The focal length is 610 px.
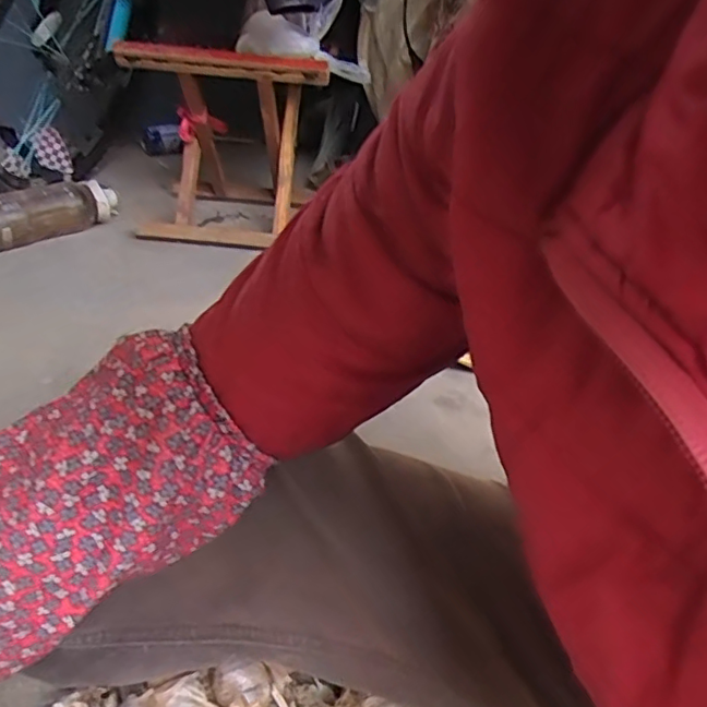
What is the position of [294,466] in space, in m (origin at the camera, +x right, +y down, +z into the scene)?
(-0.036, 0.068, 0.369)

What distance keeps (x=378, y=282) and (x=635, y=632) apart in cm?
14.7

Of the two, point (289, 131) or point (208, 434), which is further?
point (289, 131)

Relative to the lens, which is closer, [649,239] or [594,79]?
[649,239]

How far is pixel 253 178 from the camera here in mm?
1279

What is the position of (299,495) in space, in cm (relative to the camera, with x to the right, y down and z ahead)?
(-3.3, 8.8, 37.5)

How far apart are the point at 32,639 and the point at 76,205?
938 mm

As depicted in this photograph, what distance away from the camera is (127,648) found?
401 mm

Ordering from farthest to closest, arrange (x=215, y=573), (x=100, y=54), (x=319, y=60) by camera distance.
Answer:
1. (x=100, y=54)
2. (x=319, y=60)
3. (x=215, y=573)

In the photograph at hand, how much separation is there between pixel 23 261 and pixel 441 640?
95.9cm

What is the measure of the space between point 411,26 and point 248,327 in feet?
3.023

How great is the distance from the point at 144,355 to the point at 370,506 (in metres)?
0.172

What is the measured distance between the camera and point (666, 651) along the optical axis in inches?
6.39

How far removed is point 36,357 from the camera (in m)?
0.888

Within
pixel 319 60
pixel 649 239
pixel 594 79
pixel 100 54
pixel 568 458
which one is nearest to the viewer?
pixel 649 239

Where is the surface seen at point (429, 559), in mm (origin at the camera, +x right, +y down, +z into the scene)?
(50, 135, 402)

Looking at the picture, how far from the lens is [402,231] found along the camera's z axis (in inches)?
8.91

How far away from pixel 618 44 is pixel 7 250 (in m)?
1.108

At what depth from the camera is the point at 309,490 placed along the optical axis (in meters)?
0.377

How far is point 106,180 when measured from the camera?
137.3 centimetres

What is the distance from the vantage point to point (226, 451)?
322mm

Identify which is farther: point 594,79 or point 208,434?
point 208,434

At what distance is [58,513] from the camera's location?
312 millimetres
